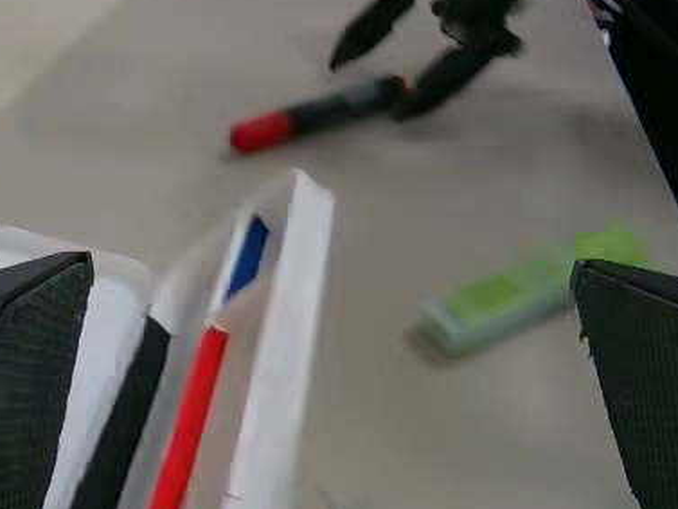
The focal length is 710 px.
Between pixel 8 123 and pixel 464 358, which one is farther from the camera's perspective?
pixel 8 123

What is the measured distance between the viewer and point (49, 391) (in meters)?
0.083

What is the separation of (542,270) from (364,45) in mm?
206

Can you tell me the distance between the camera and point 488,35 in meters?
0.389

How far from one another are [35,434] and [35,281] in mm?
18

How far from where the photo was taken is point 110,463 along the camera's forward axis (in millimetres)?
212

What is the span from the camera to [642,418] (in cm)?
8.7

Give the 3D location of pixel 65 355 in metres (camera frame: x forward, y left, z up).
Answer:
(0.090, 0.035, -0.013)

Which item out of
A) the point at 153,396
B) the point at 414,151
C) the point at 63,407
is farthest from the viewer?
the point at 414,151

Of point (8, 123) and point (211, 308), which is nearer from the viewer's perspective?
point (211, 308)

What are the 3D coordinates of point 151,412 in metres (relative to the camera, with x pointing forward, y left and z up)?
(0.228, 0.061, -0.052)

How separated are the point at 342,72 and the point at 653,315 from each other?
1.298ft

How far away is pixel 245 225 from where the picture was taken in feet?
0.856

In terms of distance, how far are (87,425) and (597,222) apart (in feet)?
0.804

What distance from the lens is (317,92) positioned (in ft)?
1.418

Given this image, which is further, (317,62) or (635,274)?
(317,62)

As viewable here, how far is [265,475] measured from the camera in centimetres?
18.5

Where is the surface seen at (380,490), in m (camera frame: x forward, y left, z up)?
(0.226, -0.013, -0.074)

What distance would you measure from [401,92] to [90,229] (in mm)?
198

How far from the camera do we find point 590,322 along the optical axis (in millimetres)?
103

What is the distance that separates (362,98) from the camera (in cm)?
40.7

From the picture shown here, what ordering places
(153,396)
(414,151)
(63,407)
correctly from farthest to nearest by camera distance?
(414,151) > (153,396) > (63,407)

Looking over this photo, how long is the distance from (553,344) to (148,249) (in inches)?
6.70
